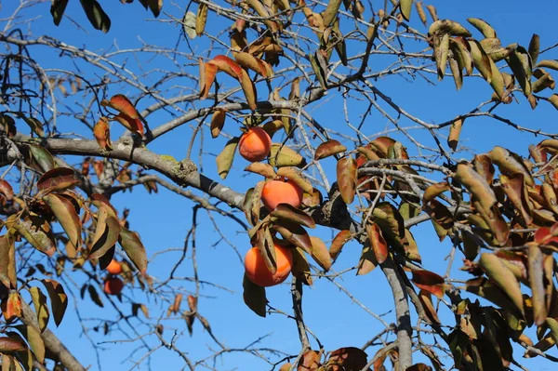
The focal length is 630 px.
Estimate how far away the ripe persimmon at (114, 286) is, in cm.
377.1
